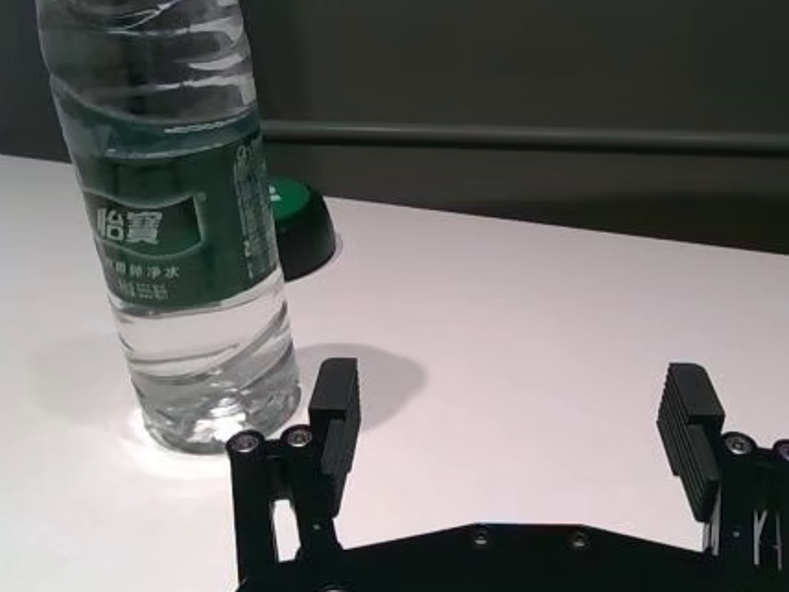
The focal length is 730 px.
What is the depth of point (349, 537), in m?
0.24
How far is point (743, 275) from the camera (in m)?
0.40
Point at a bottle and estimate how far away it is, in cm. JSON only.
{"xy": [146, 52], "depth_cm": 20.1}
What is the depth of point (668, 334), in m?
0.35
